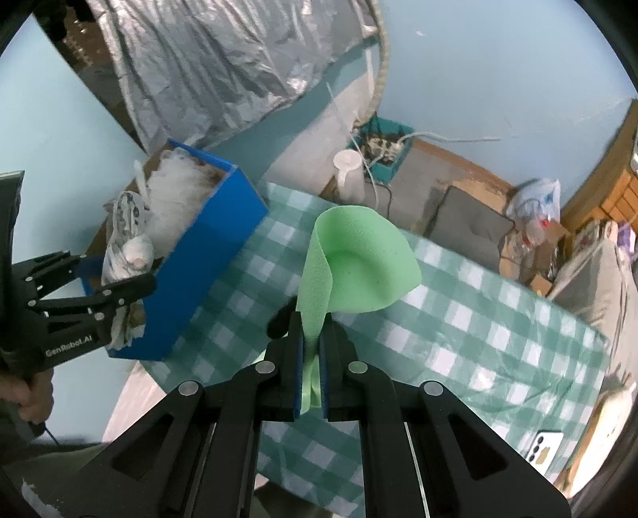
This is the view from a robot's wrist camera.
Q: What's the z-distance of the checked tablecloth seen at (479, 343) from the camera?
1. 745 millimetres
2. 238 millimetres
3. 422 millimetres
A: 2.
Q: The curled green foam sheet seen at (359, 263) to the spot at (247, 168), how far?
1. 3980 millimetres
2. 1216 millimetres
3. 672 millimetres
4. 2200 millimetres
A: 3.
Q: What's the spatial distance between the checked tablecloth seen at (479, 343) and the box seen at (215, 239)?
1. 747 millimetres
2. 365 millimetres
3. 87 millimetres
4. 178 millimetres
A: 2.
